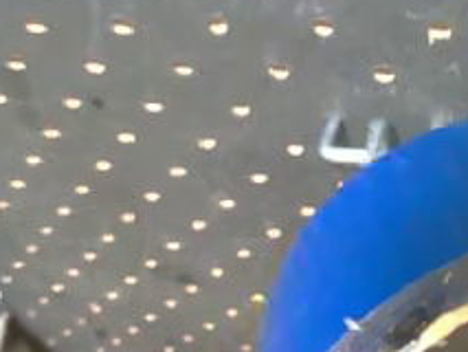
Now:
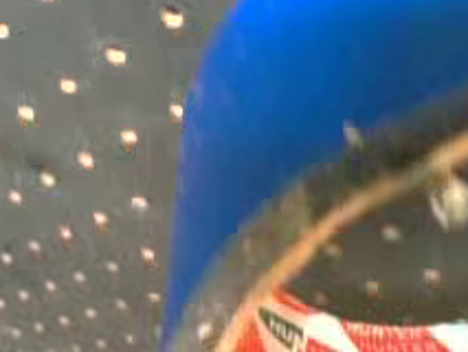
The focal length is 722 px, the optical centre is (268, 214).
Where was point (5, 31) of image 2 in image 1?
[155, 197]
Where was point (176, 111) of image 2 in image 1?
[271, 234]
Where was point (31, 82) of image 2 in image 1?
[174, 225]
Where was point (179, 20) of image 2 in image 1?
[263, 178]
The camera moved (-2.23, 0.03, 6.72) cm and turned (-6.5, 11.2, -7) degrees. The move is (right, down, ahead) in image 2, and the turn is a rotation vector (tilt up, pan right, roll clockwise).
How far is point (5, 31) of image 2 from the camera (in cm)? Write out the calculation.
Match in image 1: (155, 197)
Lens distortion: small
Without the rotation = (155, 197) rotated by (6.5, -11.2, 7) degrees = (10, 88)
Disparity in y = 88 - 31 = 57 px
Pixels from centre = 88 - 214 = -126 px
Depth = (focal length * move down - pixels from centre * move ahead) / disparity = (722 * 0.03 - (-126) * 6.72) / 57 = (21.66 - (-846.72)) / 57 = 868.38 / 57 = 15.2 cm
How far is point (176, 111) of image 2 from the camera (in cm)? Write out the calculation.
Match in image 1: (271, 234)
Lens distortion: small
Without the rotation = (271, 234) rotated by (6.5, -11.2, 7) degrees = (131, 143)
Disparity in x = 131 - 176 = -45 px
Pixels from centre = 131 - 268 = -137 px
Depth = (focal length * move right - pixels from centre * move ahead) / disparity = (722 * (-2.23) - (-137) * 6.72) / (-45) = (-1610.06 - (-920.64)) / (-45) = -689.42 / (-45) = 15.3 cm
